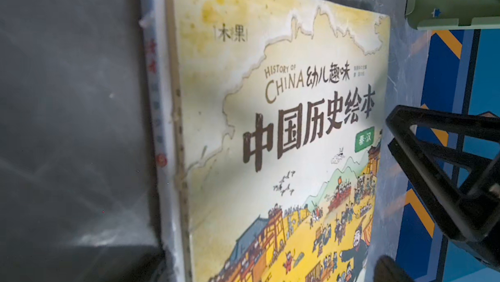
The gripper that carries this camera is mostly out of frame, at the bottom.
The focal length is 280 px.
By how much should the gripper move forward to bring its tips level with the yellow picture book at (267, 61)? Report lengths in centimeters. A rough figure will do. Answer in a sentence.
Along the gripper's pointing direction, the yellow picture book at (267, 61) lies ahead of the fingertips by 5 centimetres.
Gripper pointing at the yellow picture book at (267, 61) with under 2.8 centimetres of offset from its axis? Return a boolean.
false
